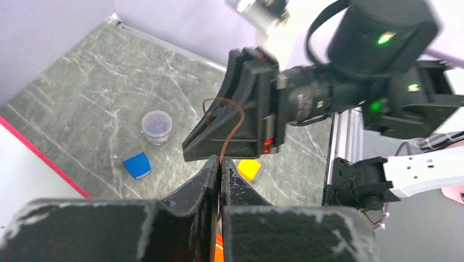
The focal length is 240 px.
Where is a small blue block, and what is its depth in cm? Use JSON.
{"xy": [135, 162], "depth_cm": 46.3}
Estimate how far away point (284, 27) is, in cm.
20.0
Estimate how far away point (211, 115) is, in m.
0.245
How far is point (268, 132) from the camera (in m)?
0.232
